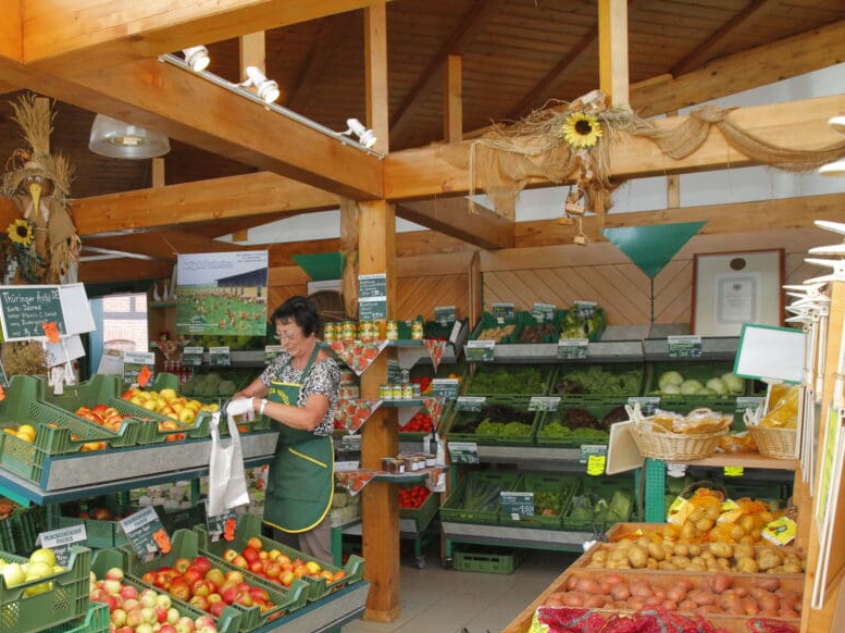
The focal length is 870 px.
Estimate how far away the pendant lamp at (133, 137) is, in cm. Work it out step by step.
Edges: (91, 128), (169, 152)
Real size ~ 38.5 cm
Size in pixels = sqrt((169 - 91)**2 + (152 - 128)**2) = 82 px
Distance = focal length * real size / size in pixels = 870 * 38.5 / 82 = 408.5 cm
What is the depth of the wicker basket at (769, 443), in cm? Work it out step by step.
Edges: (747, 431), (796, 435)
Real size ~ 22.3 cm
Size in pixels = sqrt((796 - 747)**2 + (435 - 431)**2) = 49 px
Distance = focal length * real size / size in pixels = 870 * 22.3 / 49 = 395.9 cm
